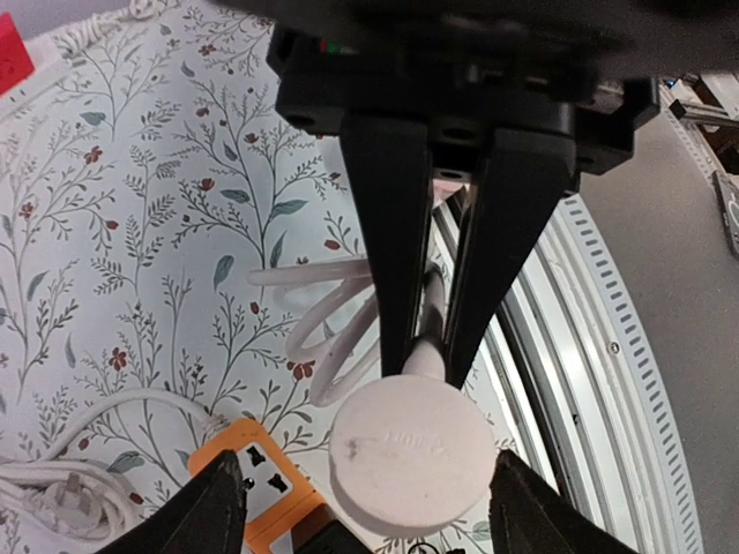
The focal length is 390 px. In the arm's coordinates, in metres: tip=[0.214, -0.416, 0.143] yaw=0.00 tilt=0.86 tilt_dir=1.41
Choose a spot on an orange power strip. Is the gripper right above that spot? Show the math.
Orange power strip: at (304, 499)
Where the gripper would land: (367, 474)
Offset right in the picture ≈ -0.013 m
Offset up in the picture ≈ -0.026 m
Picture right, in the arm's axes = (cos(yaw), sin(yaw)) = (cos(0.00), sin(0.00)) = (1.000, 0.000)
Picture up, in the arm's axes = (-sin(yaw), cos(yaw)) = (0.000, 1.000)
Move = offset right × picture right + offset up × picture up = -0.013 × (1.000, 0.000) + (-0.026) × (0.000, 1.000) = (-0.013, -0.026) m
Goal = tip + move = (0.214, -0.416) + (-0.013, -0.026) = (0.201, -0.442) m
Distance to move = √((-0.013)² + (-0.026)²) = 0.029 m
Lined up (within 0.02 m)? 0.029 ≥ 0.02, so no
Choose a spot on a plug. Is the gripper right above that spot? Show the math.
Plug: at (75, 507)
Where the gripper would land: (367, 474)
Offset right in the picture ≈ -0.142 m
Offset up in the picture ≈ -0.048 m
Picture right, in the arm's axes = (cos(yaw), sin(yaw)) = (cos(0.00), sin(0.00)) = (1.000, 0.000)
Picture up, in the arm's axes = (-sin(yaw), cos(yaw)) = (0.000, 1.000)
Move = offset right × picture right + offset up × picture up = -0.142 × (1.000, 0.000) + (-0.048) × (0.000, 1.000) = (-0.142, -0.048) m
Goal = tip + move = (0.214, -0.416) + (-0.142, -0.048) = (0.072, -0.464) m
Distance to move = √((-0.142)² + (-0.048)²) = 0.150 m
Lined up (within 0.02 m)? 0.150 ≥ 0.02, so no
